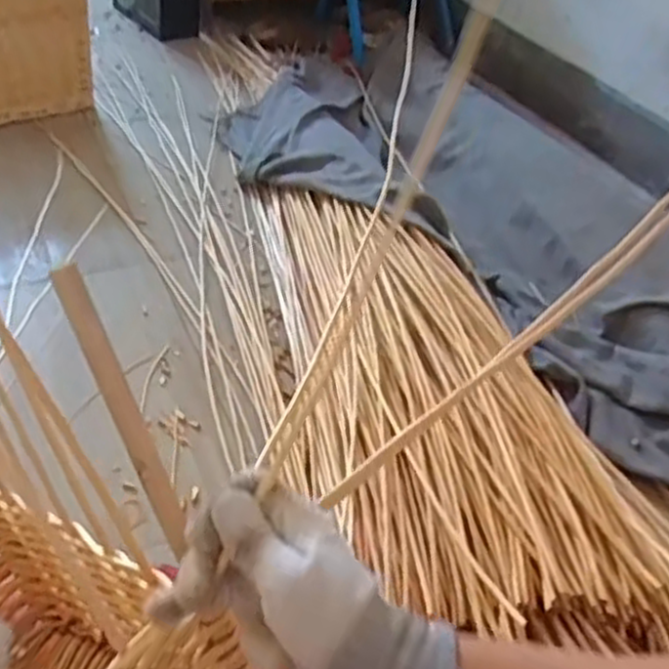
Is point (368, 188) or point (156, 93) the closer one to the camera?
point (368, 188)

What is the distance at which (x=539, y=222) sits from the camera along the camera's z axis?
5.066ft

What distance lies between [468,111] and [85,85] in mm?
899

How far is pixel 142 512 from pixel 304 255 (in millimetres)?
574

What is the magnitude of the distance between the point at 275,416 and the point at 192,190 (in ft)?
2.086

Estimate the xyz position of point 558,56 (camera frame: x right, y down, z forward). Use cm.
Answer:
(56.7, -70.8, 199.6)

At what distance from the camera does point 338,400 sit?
113.8 centimetres

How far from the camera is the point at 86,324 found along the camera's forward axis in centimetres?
39.7

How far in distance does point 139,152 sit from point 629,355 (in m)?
1.088

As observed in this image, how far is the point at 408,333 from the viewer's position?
3.955 ft

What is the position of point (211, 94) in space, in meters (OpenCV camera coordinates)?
(-0.310, -0.604, 1.928)

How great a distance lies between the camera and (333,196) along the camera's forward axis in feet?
4.779

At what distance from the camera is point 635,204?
154.9 cm

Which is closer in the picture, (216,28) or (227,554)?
(227,554)

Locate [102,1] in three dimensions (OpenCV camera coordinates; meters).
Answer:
(-0.702, -1.007, 2.289)

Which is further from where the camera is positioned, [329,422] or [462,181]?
[462,181]

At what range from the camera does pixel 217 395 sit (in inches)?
47.38

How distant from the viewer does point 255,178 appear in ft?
5.144

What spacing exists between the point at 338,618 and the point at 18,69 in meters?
1.595

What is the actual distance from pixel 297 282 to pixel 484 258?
15.08 inches

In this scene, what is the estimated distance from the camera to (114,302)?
1.307 meters

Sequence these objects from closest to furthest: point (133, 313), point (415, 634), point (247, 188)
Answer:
point (415, 634) < point (133, 313) < point (247, 188)

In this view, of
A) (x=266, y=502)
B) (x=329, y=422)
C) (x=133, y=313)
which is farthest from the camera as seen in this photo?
(x=133, y=313)
